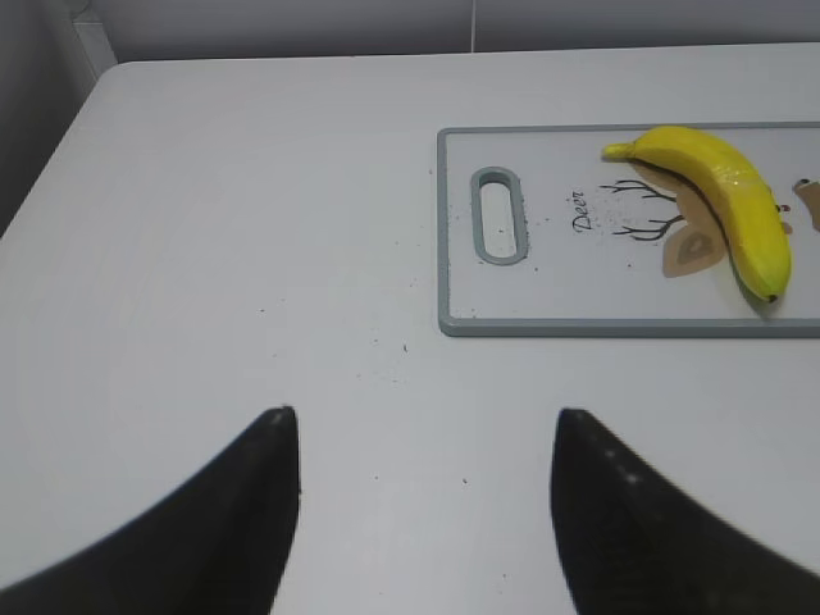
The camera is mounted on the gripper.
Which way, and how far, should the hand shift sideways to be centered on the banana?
I'd say 23 centimeters to the right.
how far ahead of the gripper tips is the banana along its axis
Looks like 35 centimeters.
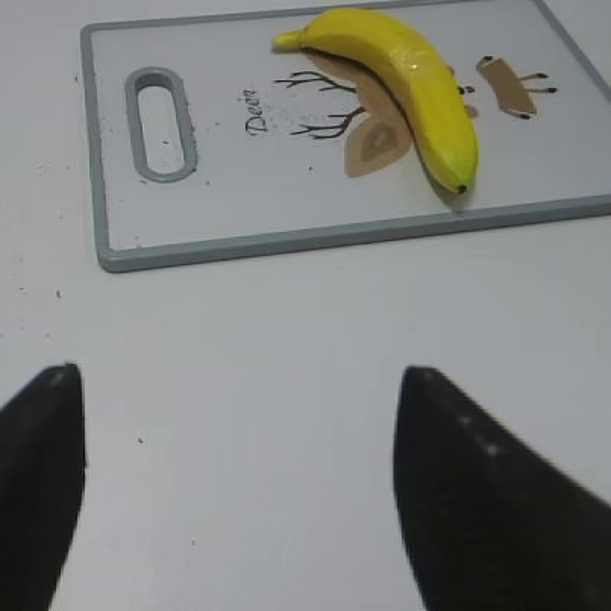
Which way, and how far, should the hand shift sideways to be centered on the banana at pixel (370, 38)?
I'd say 9 centimeters to the right.
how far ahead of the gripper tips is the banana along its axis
Looks like 42 centimeters.
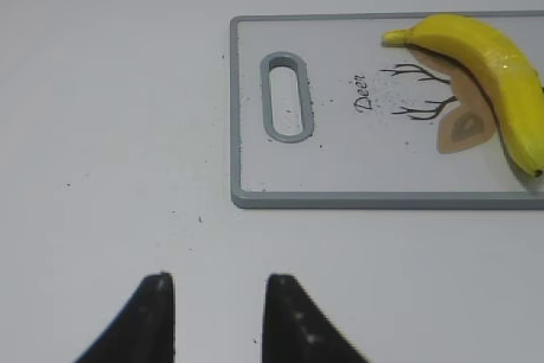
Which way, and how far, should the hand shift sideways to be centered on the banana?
I'd say 23 centimeters to the right.
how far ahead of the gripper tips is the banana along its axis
Looks like 34 centimeters.
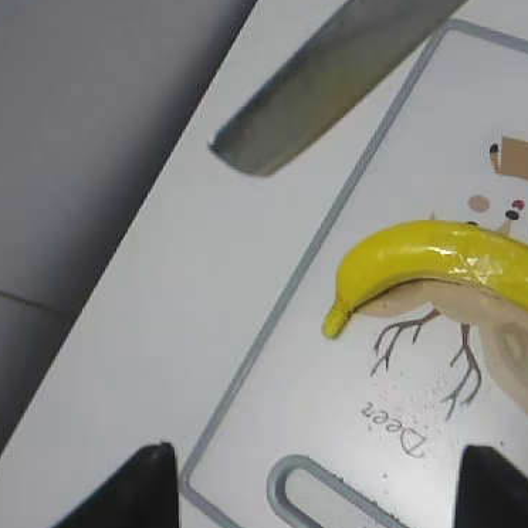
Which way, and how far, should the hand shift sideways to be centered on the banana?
I'd say 7 centimeters to the right.
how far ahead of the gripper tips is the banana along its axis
Looks like 29 centimeters.
